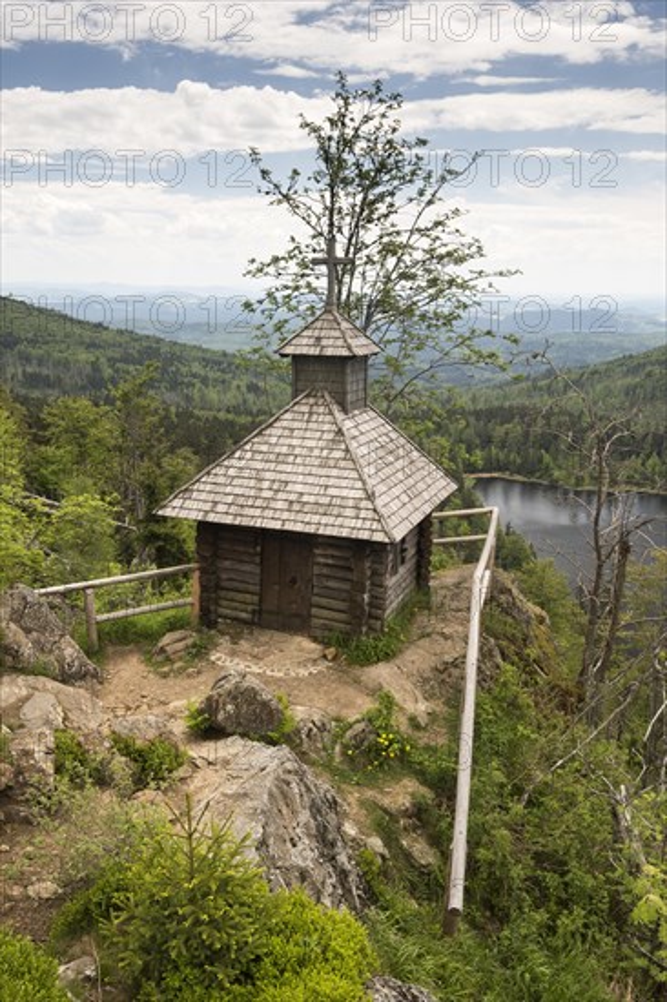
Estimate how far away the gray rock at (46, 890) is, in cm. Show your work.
Opposite edges: (26, 893), (61, 888)
Real span ≈ 28.5 cm
Span in the image = sqrt((61 - 26)^2 + (893 - 888)^2) = 35 px
Focal length ≈ 700 px
Depth = focal length * real span / span in the image = 700 * 28.5 / 35 = 570.0 cm
